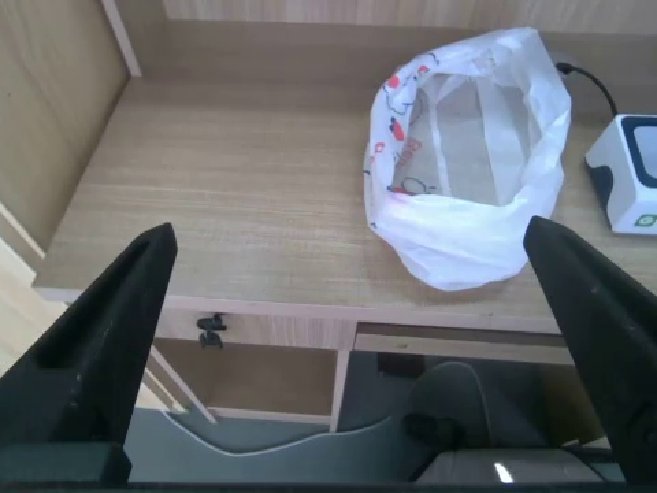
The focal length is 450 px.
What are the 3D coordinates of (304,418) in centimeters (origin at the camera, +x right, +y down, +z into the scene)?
(-5.1, 37.8, 98.0)

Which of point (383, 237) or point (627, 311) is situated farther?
point (383, 237)

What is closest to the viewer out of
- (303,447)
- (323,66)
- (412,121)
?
(412,121)

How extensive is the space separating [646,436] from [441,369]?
110.1cm

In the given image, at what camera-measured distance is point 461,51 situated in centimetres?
55.1

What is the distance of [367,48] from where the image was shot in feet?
2.175

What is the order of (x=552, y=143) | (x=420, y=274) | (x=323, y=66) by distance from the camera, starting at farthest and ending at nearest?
(x=323, y=66), (x=552, y=143), (x=420, y=274)

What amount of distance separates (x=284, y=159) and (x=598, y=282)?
17.87 inches

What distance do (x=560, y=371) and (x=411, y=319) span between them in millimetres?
794

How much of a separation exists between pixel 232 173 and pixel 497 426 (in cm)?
88.8

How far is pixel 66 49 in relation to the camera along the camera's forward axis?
0.484 meters

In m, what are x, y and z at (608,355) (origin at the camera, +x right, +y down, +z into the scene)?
(0.057, 0.022, 0.094)

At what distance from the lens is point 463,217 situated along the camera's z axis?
38.0cm

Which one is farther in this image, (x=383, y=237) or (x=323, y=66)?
(x=323, y=66)

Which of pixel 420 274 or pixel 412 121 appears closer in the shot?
pixel 420 274

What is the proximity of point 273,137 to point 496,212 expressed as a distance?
28.7 centimetres

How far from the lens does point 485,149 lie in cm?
54.6

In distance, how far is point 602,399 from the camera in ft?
0.314

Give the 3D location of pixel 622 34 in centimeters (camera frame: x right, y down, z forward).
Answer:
(44.3, -31.9, 70.4)

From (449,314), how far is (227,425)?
0.782 m

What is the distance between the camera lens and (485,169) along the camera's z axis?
529 millimetres

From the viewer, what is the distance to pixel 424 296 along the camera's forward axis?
434 mm

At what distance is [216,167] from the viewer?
51.7 centimetres
